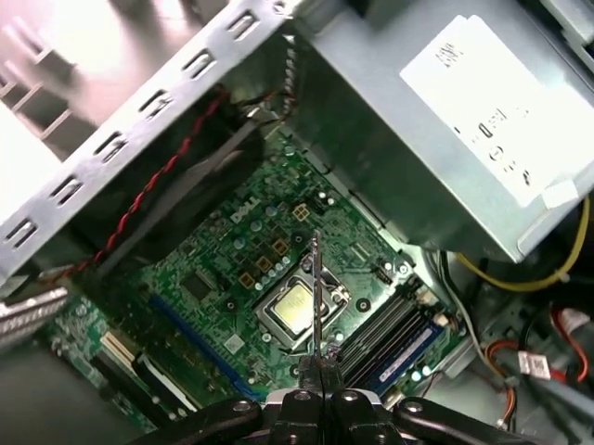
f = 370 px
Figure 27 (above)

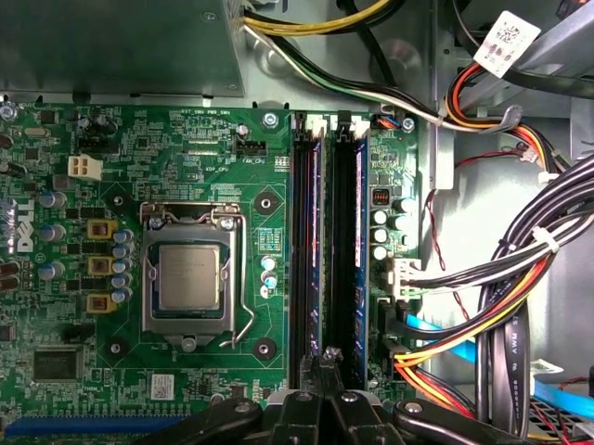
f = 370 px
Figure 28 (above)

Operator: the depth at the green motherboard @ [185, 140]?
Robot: 0.189 m
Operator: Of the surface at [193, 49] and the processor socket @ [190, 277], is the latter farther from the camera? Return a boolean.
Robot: true
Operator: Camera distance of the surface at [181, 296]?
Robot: 0.181 m
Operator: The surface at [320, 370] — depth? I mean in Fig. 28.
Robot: 0.130 m
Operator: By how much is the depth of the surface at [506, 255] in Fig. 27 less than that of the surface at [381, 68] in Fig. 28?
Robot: 0.043 m
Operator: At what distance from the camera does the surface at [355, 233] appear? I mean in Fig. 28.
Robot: 0.179 m
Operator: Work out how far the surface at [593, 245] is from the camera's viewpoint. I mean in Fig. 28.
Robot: 0.219 m
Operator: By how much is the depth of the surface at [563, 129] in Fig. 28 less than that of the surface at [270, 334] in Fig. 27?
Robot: 0.086 m
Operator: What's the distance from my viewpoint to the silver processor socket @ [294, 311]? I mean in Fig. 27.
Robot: 0.288 m
